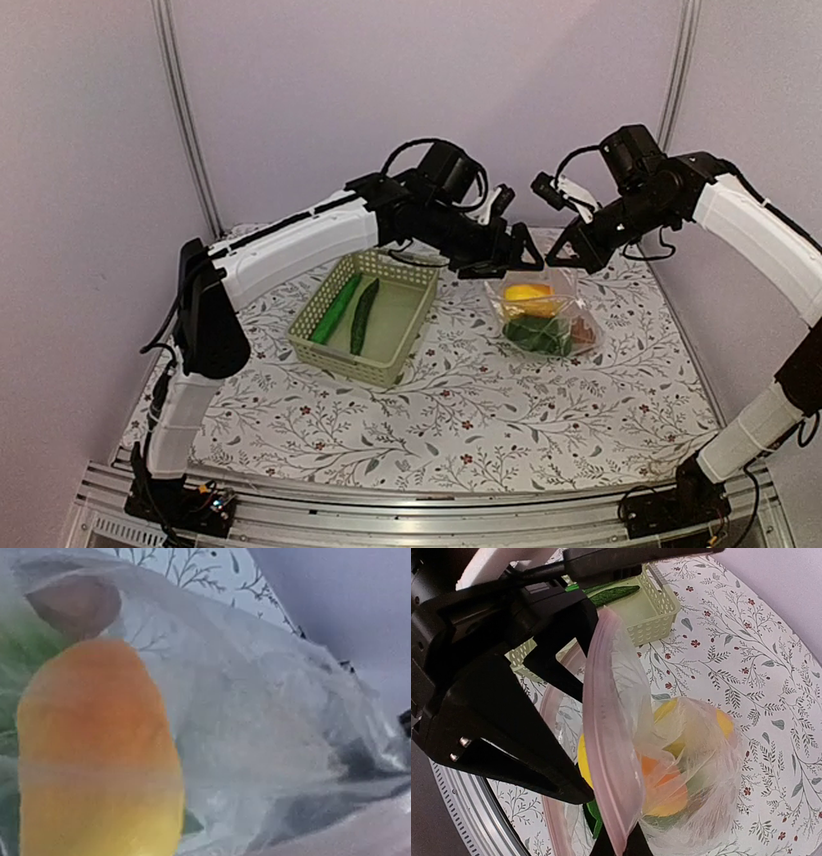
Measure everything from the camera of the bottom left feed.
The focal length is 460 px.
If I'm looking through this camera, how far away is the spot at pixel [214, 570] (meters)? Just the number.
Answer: 0.459
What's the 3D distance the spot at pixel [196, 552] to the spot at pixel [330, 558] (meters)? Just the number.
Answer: 0.191
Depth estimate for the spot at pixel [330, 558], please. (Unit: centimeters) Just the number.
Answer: 53.5
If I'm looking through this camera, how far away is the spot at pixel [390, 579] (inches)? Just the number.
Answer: 20.4
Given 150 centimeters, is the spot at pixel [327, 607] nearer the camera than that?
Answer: Yes.
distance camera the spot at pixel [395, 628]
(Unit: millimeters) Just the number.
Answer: 566
